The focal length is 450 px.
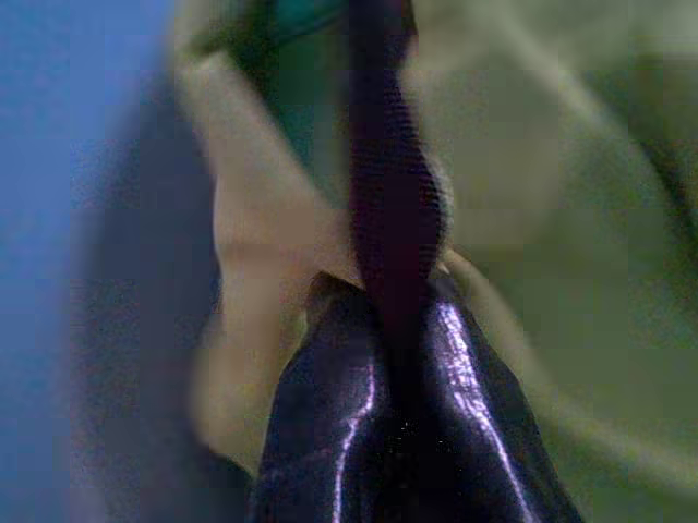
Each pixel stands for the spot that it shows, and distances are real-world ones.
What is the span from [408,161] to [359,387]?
3.1 cm

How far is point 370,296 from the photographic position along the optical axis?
68mm

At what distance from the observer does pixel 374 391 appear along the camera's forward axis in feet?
0.186

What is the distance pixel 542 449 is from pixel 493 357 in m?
0.013

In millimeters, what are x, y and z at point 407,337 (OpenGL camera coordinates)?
(8, -11, -65)

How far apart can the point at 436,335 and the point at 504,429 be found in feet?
0.049

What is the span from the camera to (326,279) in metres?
0.080

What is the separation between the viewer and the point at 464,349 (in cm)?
6.1

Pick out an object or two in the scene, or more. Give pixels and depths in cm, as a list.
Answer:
- dark strap (393, 196): 6.1 cm

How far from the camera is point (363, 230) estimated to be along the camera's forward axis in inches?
2.50

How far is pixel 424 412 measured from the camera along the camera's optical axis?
0.196 ft

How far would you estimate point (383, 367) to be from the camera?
2.36 inches

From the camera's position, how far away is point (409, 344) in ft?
0.211

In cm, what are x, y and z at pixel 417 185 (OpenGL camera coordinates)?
(0.9, 1.1, -6.0)
